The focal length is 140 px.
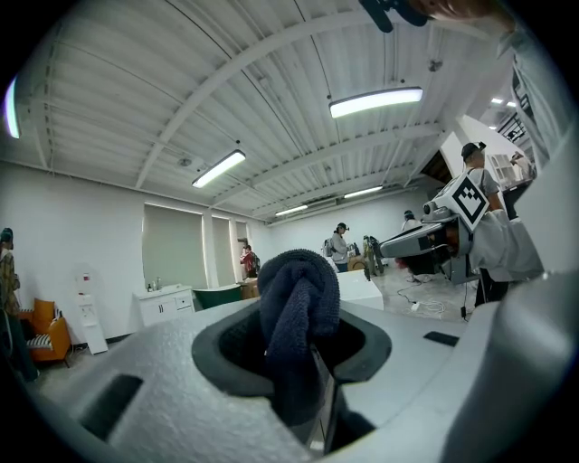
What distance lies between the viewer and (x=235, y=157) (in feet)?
5.454

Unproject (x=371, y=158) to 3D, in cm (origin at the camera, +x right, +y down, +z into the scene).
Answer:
(187.7, -165.0, 263.8)

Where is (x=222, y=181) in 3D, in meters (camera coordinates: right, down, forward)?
(-1.445, -1.061, 2.664)

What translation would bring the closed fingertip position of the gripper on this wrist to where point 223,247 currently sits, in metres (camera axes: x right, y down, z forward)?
(-1.950, 0.446, 3.692)

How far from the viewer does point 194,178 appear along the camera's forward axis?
231.6 cm

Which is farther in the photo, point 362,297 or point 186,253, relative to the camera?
point 186,253

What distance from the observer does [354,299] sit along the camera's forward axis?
1.282 meters

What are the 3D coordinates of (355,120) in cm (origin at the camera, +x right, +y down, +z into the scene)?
(99.1, -166.3, 161.0)

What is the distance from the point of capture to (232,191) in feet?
9.877

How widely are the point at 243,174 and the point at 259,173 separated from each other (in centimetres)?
31.7

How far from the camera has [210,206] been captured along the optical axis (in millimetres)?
3274

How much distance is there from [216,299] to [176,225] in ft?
6.203

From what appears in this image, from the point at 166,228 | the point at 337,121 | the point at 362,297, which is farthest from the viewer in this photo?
the point at 166,228

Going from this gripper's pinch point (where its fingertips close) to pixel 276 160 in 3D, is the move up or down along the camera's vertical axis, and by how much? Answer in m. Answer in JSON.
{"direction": "up", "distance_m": 1.369}

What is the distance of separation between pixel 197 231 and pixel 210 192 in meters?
1.068

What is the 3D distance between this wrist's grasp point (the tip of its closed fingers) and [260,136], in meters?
2.214

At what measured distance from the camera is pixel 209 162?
201.2 centimetres

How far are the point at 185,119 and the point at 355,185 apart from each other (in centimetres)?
395.6

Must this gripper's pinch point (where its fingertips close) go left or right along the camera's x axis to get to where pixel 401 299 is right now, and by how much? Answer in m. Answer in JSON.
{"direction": "right", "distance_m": 1.898}

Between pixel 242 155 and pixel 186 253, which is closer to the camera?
pixel 242 155

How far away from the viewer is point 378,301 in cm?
117.1

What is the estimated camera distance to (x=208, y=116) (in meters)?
1.202

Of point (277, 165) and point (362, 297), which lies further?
point (277, 165)

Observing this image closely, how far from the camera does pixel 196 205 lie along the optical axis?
314.6 centimetres

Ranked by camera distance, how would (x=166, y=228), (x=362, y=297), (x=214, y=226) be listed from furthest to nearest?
(x=214, y=226)
(x=166, y=228)
(x=362, y=297)

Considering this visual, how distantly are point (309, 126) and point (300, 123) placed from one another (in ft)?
0.508

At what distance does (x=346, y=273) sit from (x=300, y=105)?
283.6 centimetres
